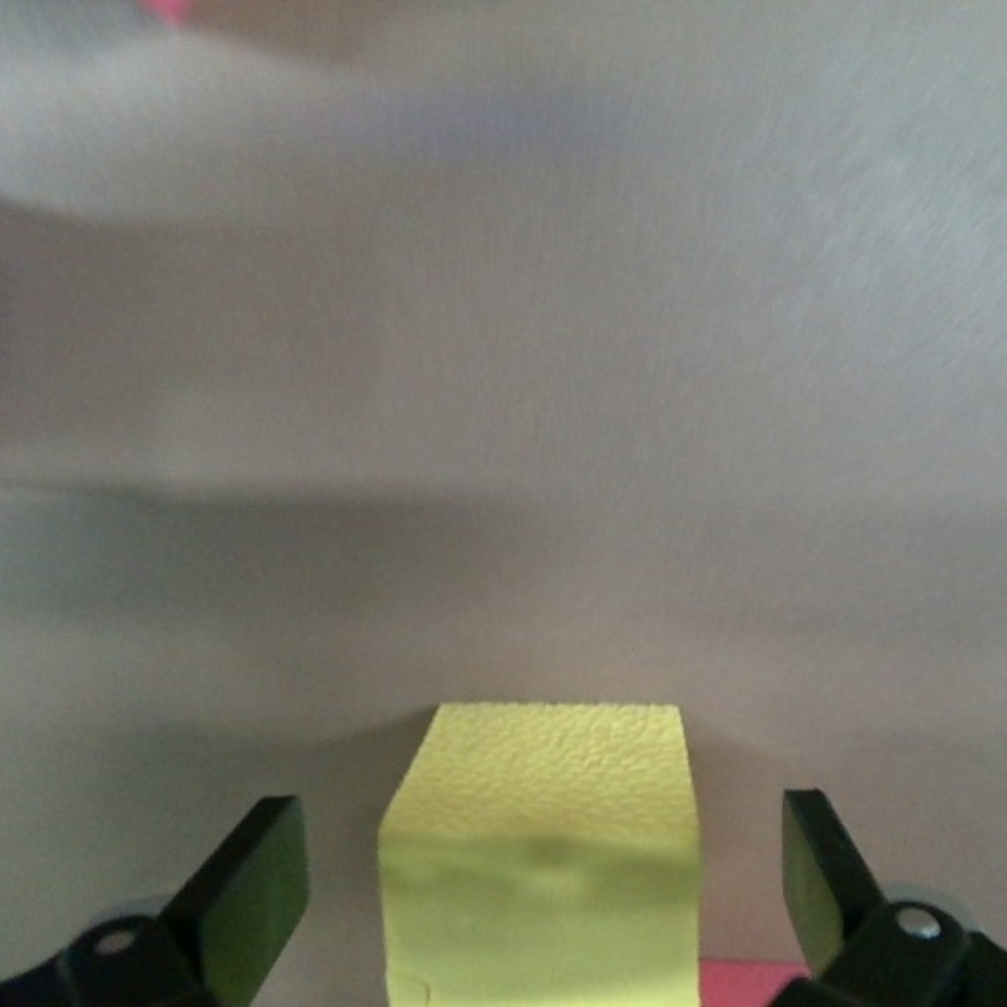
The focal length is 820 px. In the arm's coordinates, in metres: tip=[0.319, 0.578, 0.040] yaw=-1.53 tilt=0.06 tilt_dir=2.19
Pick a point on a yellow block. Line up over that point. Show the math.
Yellow block: pixel (538, 838)
Where the gripper would land: (547, 802)
Error right in the picture ≈ 0.000 m
Error up in the picture ≈ 0.002 m
Picture right, in the arm's axes = (cos(yaw), sin(yaw)) = (cos(-1.53), sin(-1.53)) = (0.041, -0.999)
Picture up, in the arm's axes = (-sin(yaw), cos(yaw)) = (0.999, 0.041)
Move = error right × picture right + error up × picture up = 0.000 × (0.041, -0.999) + 0.002 × (0.999, 0.041) = (0.002, 0.000) m
Target = tip + move = (0.319, 0.578) + (0.002, 0.000) = (0.321, 0.578) m
Length of the move = √(0.002² + 0.000²) = 0.002 m
Lined up before moving (within 0.02 m)? 0.002 < 0.02, so yes
